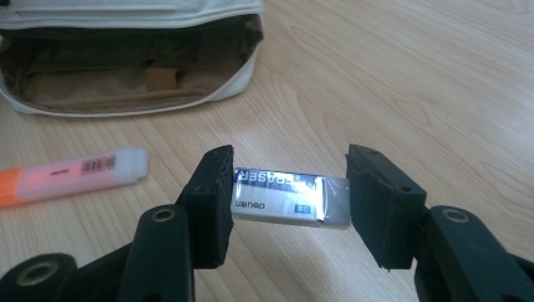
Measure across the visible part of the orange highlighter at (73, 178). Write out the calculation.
Real size ≈ 2.2 cm
Opposite edges: (70, 160), (76, 193)
Apparent size = √((76 - 70)² + (193 - 160)²) = 34 px
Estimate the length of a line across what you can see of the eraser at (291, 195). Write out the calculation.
Real size ≈ 1.6 cm
Opposite edges: (289, 224), (294, 173)
Apparent size = √((294 - 289)² + (224 - 173)²) = 51 px
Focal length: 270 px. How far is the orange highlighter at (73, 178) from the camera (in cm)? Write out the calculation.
Distance = focal length · real size / apparent size = 270 · 2.2 / 34 = 17.5 cm
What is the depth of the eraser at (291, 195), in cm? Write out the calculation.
Distance = focal length · real size / apparent size = 270 · 1.6 / 51 = 8.5 cm
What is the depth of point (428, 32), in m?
0.245
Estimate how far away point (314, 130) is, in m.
0.200
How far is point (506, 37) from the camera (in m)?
0.234
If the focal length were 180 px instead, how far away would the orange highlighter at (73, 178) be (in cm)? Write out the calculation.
Distance = focal length · real size / apparent size = 180 · 2.2 / 34 = 11.6 cm
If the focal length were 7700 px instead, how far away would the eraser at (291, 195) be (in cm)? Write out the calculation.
Distance = focal length · real size / apparent size = 7700 · 1.6 / 51 = 241.6 cm
